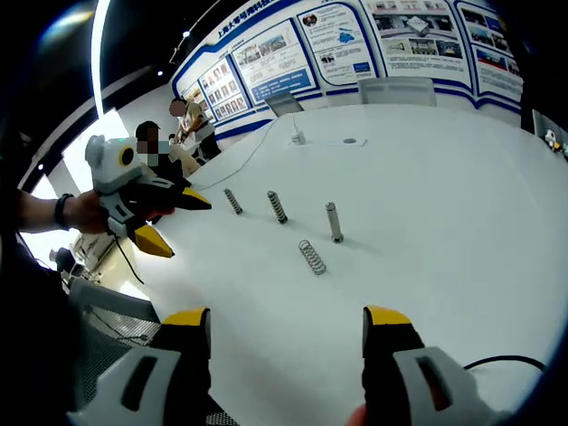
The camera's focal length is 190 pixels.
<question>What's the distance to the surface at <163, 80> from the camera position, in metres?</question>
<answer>3.212 m</answer>
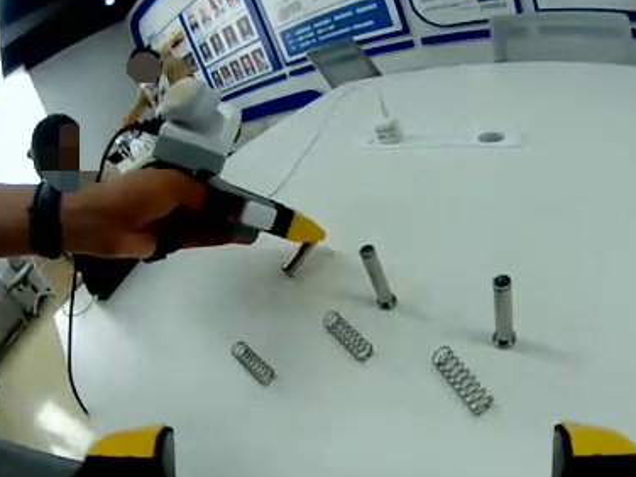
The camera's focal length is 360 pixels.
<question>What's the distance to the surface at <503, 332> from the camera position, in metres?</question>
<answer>0.201 m</answer>
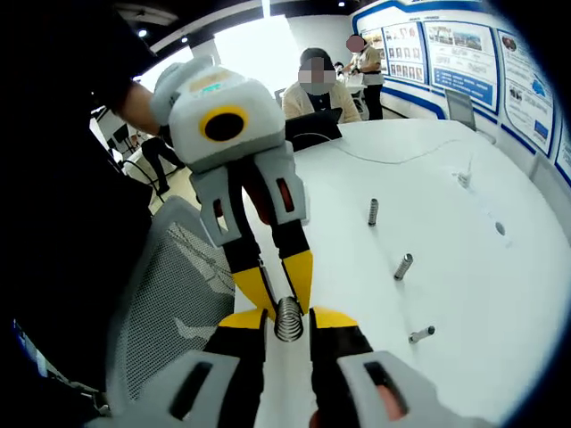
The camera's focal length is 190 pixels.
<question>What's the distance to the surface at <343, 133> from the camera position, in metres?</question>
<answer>0.649 m</answer>
